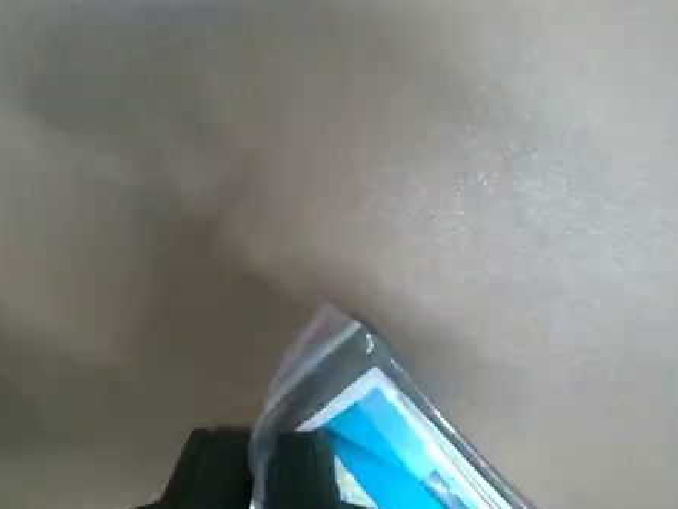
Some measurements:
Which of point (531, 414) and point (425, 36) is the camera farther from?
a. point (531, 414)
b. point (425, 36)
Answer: a
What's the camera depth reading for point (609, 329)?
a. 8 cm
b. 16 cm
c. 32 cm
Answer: b
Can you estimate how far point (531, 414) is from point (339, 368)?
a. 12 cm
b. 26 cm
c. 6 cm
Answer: c
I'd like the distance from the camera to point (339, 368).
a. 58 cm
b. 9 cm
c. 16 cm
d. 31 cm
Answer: c
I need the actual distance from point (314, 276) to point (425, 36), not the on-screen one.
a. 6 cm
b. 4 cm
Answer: a
